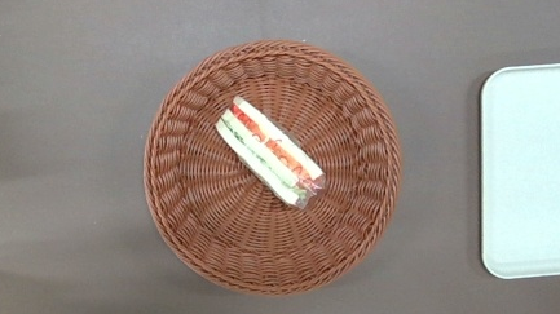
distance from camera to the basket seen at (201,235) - 24 inches
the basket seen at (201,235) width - 11 inches
